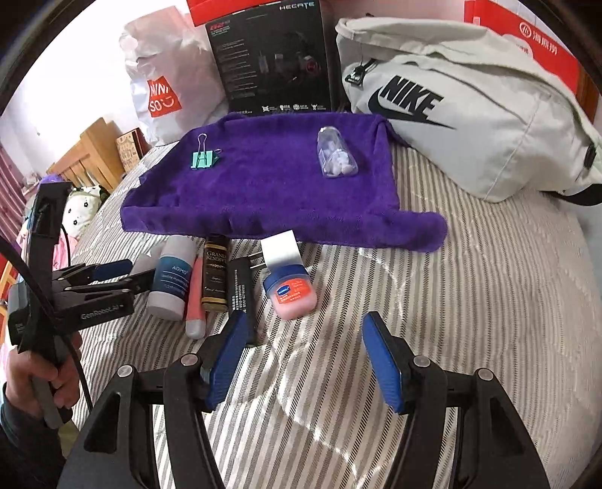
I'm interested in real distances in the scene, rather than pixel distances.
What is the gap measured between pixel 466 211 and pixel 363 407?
220 millimetres

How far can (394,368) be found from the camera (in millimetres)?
72

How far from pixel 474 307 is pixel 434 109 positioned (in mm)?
212

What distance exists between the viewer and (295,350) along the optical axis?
160mm

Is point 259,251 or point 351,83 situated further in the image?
point 351,83

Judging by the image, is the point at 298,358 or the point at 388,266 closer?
the point at 298,358

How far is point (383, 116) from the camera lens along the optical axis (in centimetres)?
26.6

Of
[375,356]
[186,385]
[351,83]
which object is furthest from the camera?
[351,83]

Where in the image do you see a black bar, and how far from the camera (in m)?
(241,290), 0.181 m

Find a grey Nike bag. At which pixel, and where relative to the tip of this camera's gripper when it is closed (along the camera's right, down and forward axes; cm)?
(470, 113), offset (16.7, -18.2, 2.7)

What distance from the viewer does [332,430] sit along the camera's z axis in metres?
0.122

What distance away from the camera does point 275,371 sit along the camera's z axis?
0.151 metres

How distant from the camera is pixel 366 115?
271mm

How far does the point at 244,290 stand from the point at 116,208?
35.4 cm

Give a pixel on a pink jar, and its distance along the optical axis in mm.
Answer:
(291, 293), 166 mm

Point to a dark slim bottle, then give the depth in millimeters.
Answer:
(216,278), 190 millimeters

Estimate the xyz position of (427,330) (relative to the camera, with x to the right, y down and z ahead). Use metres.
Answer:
(0.092, 0.057, 0.152)

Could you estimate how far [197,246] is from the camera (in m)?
0.229

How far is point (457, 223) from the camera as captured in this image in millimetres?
201

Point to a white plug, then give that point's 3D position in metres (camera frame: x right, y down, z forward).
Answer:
(280, 250), at (-0.019, -0.004, 0.181)

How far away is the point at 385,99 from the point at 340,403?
1.121 ft

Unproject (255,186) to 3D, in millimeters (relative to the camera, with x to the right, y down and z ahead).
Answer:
(-60, -83, 262)
